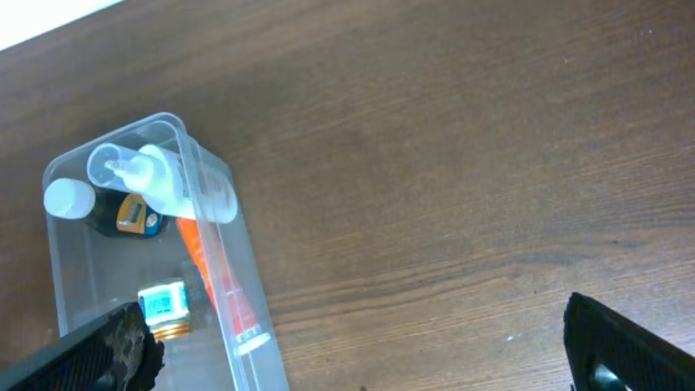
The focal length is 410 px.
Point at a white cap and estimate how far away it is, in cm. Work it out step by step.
Pixel: (70, 196)
Opposite edges: (65, 218), (73, 179)
Size in pixels = sqrt((73 - 65)^2 + (218 - 179)^2) = 40 px
Physical size ≈ 3.1 cm
Depth = focal length * physical size / size in pixels = 410 * 3.1 / 40 = 31.8 cm
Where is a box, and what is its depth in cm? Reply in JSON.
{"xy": [106, 267], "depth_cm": 38.7}
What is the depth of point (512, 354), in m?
0.321
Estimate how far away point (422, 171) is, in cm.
36.8
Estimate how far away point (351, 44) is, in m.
0.413
